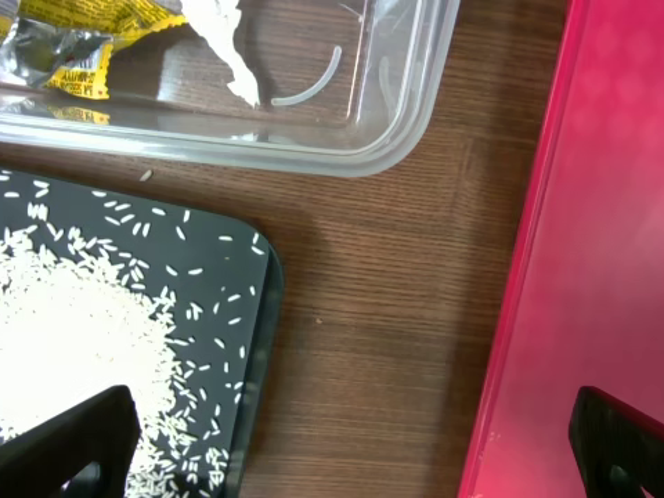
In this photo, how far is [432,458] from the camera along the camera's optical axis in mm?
252

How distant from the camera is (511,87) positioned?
20.3cm

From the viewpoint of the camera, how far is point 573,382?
24.0 centimetres

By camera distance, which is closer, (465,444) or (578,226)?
(578,226)

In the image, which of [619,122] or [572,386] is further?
[572,386]

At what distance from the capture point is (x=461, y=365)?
0.237m

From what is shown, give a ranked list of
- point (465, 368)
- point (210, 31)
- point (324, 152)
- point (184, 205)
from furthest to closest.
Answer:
point (465, 368)
point (184, 205)
point (210, 31)
point (324, 152)

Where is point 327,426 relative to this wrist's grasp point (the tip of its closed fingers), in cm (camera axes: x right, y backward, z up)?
(-0.7, -14.9, -6.3)

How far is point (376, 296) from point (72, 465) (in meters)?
0.164

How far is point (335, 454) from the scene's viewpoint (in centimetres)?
24.9

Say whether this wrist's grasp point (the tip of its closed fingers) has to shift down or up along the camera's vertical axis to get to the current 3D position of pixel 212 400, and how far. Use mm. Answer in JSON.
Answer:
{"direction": "down", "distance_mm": 44}

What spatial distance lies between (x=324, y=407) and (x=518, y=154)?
0.536 feet

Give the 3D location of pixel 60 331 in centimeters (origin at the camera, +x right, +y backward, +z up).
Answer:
(-13.0, -22.2, -4.0)

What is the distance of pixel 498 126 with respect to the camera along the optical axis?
20.7cm

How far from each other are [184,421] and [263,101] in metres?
0.165

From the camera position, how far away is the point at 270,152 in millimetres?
116

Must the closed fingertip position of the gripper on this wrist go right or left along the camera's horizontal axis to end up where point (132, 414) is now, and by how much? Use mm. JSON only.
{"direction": "left", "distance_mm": 47}

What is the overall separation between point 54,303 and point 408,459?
0.201 meters

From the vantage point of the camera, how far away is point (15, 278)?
0.704 feet

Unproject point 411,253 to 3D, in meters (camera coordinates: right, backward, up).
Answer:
(0.040, -0.221, -0.002)

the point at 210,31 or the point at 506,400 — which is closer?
the point at 210,31

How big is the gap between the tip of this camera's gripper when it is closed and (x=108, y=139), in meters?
0.091

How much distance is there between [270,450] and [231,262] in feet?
0.359

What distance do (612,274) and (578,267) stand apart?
1.9 cm

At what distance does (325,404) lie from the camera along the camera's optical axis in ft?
0.790

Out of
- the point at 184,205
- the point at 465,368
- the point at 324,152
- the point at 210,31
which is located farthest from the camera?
the point at 465,368

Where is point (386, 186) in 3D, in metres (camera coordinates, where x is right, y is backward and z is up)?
(0.026, -0.213, 0.030)
